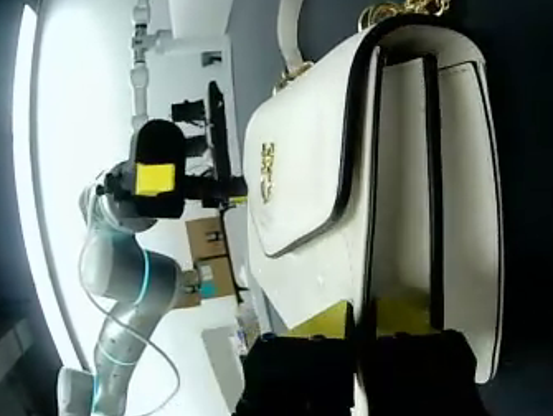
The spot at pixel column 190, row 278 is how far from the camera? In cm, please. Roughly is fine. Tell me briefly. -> The spot at pixel column 190, row 278 sits about 259 cm away.
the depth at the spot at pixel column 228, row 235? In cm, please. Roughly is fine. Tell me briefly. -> About 269 cm.
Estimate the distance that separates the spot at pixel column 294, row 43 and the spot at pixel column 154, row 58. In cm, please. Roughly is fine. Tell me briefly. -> Just about 295 cm.
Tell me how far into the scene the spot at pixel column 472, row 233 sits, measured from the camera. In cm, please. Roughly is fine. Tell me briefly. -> About 10 cm.
